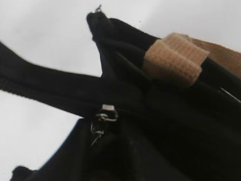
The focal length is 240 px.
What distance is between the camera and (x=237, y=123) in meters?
0.124

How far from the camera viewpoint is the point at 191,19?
0.949 ft

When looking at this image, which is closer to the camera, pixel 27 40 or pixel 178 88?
pixel 178 88

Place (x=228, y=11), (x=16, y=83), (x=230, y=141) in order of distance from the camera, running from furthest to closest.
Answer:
(x=228, y=11) > (x=230, y=141) > (x=16, y=83)

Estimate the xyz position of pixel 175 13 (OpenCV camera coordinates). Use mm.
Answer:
(66, -93, 293)

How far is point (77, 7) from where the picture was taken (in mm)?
313

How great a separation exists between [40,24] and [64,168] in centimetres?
28.2

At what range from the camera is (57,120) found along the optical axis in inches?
11.75

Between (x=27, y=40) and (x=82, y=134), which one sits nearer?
(x=82, y=134)

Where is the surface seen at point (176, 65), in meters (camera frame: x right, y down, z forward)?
(0.026, -0.012, 0.114)

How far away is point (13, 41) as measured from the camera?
0.321 metres

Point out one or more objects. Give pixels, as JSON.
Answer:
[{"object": "zipper", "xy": [102, 119]}]

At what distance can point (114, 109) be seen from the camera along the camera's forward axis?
0.367 feet

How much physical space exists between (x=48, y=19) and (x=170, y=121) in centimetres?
25.7

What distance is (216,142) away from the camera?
12.0 cm

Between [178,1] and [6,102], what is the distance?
0.253m

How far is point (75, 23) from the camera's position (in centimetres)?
31.1

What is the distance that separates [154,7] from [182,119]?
0.214m
